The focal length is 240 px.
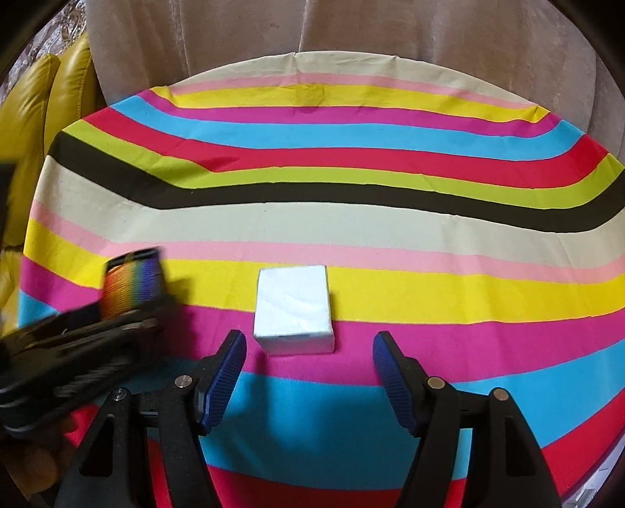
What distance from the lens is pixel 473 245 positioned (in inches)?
7.38

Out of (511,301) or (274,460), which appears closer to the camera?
(274,460)

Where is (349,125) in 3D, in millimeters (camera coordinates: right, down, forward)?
(69, -241, 342)

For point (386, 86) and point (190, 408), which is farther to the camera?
point (386, 86)

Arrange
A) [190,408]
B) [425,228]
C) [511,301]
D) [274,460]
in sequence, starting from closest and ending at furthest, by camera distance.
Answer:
1. [190,408]
2. [274,460]
3. [511,301]
4. [425,228]

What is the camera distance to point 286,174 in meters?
0.284

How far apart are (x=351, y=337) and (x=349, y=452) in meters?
0.072

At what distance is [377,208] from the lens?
0.748 feet

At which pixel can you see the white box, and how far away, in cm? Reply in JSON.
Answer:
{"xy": [292, 308], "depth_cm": 12.4}

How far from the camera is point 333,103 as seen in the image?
0.347 meters

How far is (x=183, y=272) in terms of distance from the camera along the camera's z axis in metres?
0.193

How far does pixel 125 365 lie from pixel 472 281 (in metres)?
0.256

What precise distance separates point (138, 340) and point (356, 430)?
0.436 ft

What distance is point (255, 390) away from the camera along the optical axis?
5.07 inches

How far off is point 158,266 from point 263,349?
9.3cm

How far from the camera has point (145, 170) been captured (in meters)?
0.250

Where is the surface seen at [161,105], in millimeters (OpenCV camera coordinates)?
(-277, -316, 313)

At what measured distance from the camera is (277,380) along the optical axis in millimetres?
133
